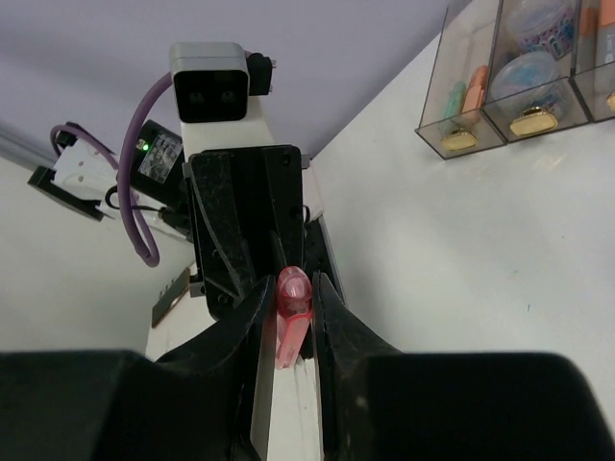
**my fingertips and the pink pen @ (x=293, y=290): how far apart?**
10 mm

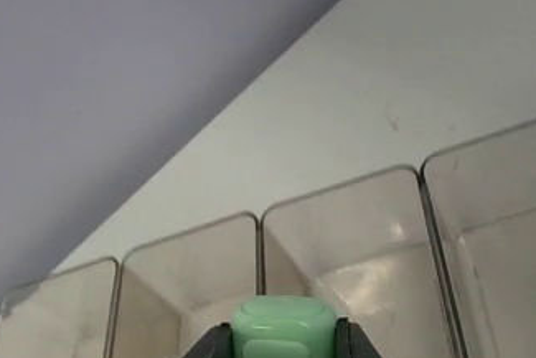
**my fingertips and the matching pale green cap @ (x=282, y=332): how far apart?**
12 mm

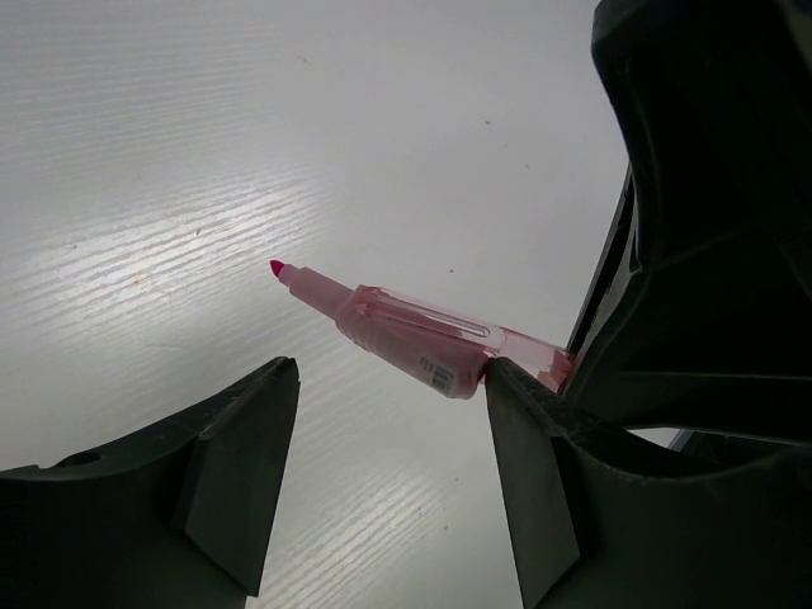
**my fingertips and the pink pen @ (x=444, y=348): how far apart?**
17 mm

